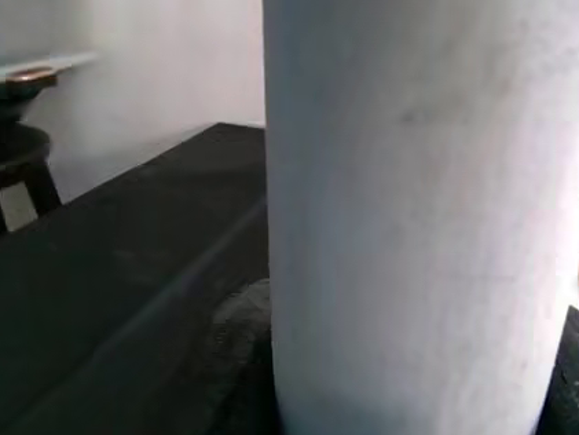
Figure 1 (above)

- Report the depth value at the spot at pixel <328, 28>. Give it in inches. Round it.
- 2 inches or so.
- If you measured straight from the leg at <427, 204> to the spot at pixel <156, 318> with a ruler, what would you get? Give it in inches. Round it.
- Somewhere around 13 inches.
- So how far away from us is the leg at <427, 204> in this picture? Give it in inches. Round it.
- Its depth is about 2 inches.
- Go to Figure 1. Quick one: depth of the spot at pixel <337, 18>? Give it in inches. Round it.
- I'd say 2 inches.
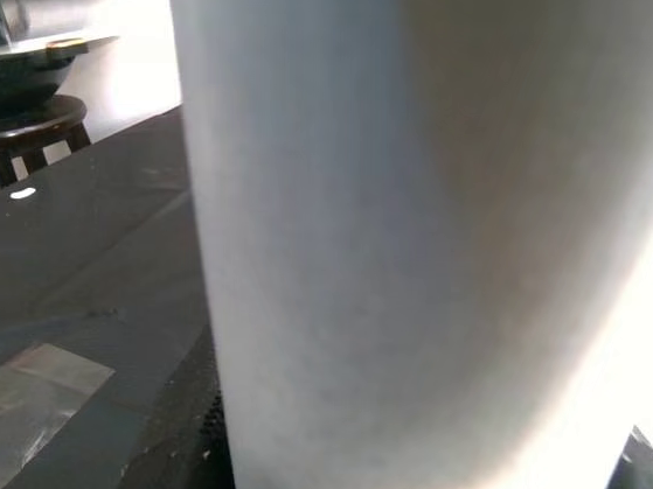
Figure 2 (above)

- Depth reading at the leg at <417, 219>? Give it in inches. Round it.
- The camera is 2 inches from the leg at <417, 219>.
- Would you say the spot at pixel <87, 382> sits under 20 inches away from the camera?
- Yes.
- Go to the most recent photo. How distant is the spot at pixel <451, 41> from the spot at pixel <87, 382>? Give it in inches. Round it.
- 10 inches
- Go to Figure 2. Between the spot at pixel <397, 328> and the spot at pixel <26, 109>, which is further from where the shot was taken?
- The spot at pixel <26, 109> lies farther out.
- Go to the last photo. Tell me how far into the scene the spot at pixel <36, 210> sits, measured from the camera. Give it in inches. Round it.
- I'd say 15 inches.
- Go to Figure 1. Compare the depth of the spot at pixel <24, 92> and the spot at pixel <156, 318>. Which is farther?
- The spot at pixel <24, 92> is farther.
